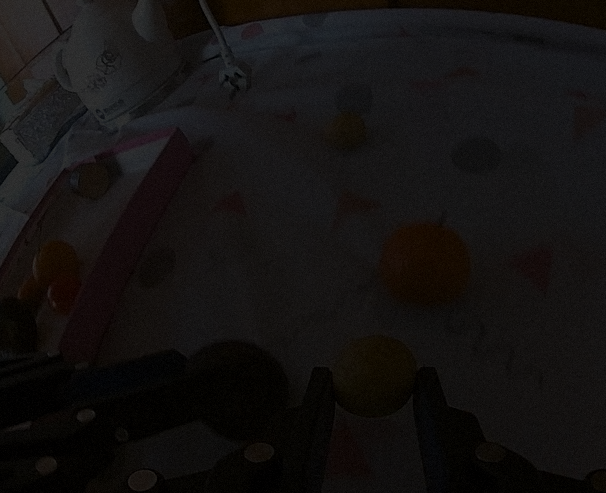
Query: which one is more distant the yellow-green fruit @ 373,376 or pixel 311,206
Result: pixel 311,206
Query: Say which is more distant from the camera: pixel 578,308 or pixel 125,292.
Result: pixel 125,292
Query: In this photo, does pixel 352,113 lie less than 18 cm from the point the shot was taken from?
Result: No.
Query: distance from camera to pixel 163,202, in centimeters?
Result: 27.5
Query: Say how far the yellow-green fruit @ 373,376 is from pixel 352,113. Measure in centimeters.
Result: 19.1
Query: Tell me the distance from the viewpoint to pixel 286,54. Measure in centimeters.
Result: 40.1
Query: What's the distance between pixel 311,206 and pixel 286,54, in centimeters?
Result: 26.0
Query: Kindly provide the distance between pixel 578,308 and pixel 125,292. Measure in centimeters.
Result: 25.8
